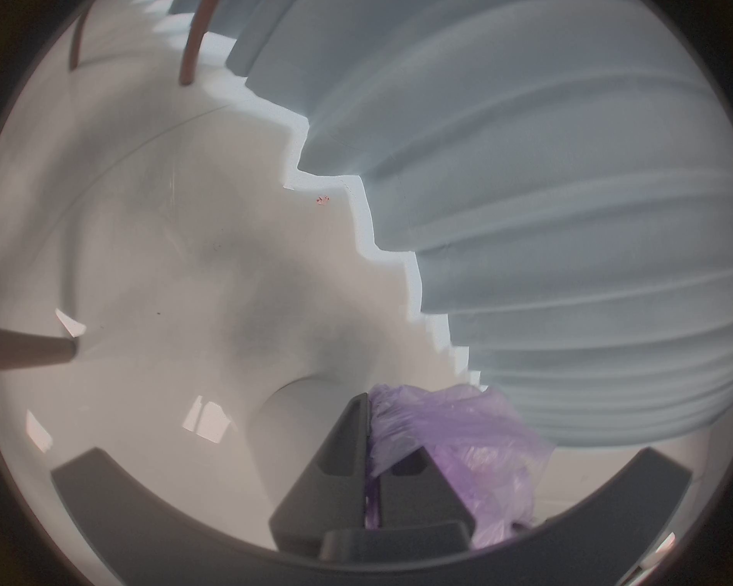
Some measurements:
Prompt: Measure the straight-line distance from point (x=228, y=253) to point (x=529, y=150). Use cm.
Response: Around 41.7 centimeters.

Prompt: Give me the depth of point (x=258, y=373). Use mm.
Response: Its depth is about 237 millimeters.

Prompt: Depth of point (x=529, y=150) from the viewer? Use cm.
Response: Roughly 17.7 centimeters from the viewpoint.

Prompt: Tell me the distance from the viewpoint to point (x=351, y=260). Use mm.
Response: 371 millimeters.

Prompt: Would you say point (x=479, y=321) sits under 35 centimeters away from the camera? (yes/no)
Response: No.

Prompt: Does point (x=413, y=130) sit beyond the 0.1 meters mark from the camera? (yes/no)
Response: Yes.

